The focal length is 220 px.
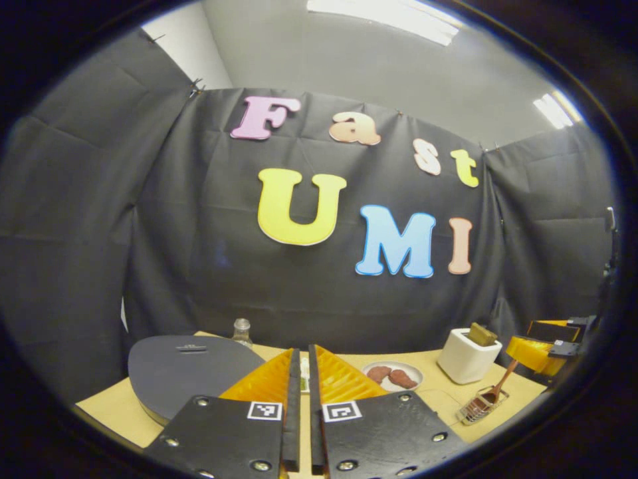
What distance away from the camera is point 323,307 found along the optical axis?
31.24 inches

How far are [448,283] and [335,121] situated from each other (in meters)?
1.062

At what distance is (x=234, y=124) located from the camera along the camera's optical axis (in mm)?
842

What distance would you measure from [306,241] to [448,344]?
0.683m

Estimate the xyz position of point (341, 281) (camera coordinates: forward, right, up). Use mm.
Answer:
(815, 92, -188)

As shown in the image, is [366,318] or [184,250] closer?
[184,250]

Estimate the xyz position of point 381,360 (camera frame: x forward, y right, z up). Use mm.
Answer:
(649, 245, -506)

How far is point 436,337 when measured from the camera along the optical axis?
85.2 cm

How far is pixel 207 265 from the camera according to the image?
28.43 inches

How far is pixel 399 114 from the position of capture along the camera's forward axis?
0.948 metres

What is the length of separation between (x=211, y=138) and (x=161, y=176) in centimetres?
30.6

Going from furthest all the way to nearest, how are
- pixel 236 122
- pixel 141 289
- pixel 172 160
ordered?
pixel 236 122
pixel 172 160
pixel 141 289

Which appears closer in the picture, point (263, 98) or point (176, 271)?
point (176, 271)

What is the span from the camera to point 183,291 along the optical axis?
2.249 ft

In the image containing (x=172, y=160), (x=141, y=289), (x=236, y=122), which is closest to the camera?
(x=141, y=289)

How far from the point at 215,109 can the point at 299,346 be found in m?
1.368

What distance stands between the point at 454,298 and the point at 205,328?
1.159 m

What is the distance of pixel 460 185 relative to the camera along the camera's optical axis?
3.069 ft

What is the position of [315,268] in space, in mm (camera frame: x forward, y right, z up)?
(804, -13, -126)

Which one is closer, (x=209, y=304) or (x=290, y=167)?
(x=209, y=304)

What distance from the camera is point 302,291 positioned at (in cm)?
78.6

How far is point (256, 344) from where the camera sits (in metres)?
0.739

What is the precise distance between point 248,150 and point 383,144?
2.126 feet
